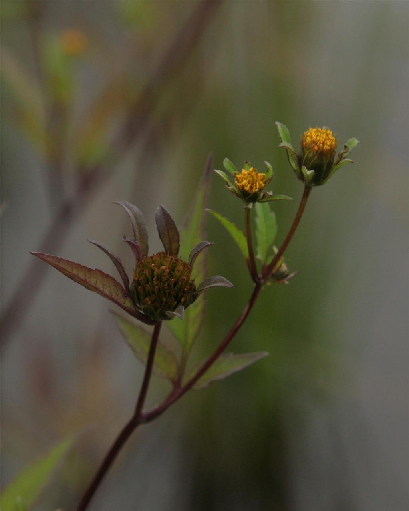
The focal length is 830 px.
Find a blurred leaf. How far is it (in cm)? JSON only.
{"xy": [199, 270], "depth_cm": 18.0}
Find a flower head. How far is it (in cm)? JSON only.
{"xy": [163, 269], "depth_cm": 16.5}
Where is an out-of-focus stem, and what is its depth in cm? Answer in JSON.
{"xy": [251, 245], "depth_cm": 16.5}
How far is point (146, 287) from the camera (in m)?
0.165
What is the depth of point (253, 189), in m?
0.167
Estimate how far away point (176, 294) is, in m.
0.167
